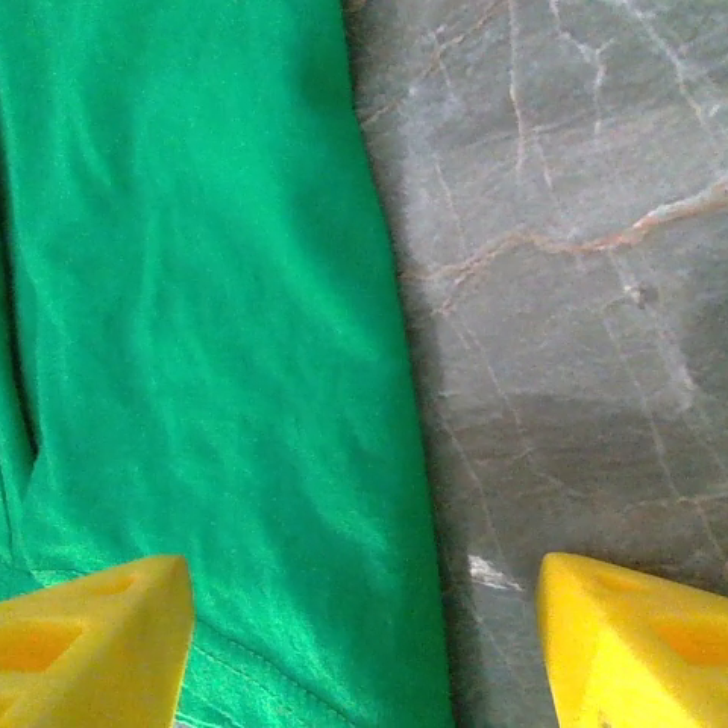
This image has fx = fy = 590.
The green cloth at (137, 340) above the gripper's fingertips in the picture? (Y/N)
Y
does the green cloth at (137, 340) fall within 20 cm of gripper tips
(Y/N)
Y
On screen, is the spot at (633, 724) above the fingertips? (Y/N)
N
